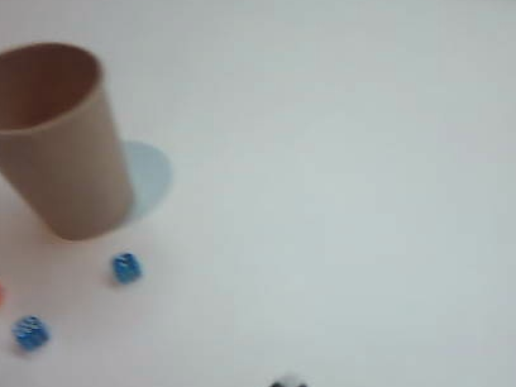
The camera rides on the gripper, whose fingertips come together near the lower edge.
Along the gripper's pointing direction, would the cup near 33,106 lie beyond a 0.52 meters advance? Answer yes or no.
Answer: no
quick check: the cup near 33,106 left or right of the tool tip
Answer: To reach the cup near 33,106, the hand has to go left.
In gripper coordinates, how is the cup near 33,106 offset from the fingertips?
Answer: The fingertips will meet the cup near 33,106 after a gripper-frame move of 0.172 meters to the left, 0.064 meters down and 0.231 meters forward.
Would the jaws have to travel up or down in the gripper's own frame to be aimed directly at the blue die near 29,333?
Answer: To aim directly at the blue die near 29,333, the end effector must shift, in its own frame, down.
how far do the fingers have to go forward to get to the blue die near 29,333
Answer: Along the tool axis, the blue die near 29,333 sits beyond the tool tip by 0.132 meters.
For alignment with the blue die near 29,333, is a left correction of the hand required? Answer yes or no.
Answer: yes
